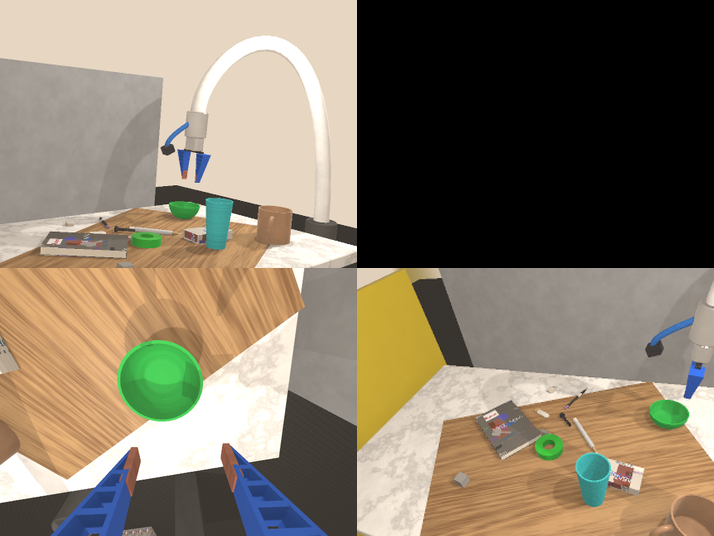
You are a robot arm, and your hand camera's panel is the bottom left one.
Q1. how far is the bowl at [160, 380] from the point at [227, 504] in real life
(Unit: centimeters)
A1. Approx. 227.1 cm.

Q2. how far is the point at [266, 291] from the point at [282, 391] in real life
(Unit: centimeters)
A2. Approx. 12.6 cm.

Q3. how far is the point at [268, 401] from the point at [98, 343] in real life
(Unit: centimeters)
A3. Approx. 24.0 cm.

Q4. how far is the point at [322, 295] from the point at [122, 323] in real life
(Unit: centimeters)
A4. Approx. 43.4 cm.

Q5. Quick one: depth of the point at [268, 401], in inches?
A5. Approx. 8.3 in.

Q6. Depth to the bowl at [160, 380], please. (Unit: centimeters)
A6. Approx. 18.9 cm.

